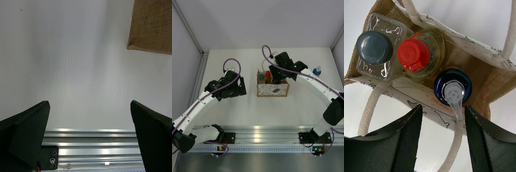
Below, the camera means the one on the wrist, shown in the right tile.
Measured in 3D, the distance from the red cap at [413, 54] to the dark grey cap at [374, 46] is 2.1 inches.
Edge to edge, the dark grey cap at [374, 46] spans 1.4 inches.
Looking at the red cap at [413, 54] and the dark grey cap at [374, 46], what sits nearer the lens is the red cap.
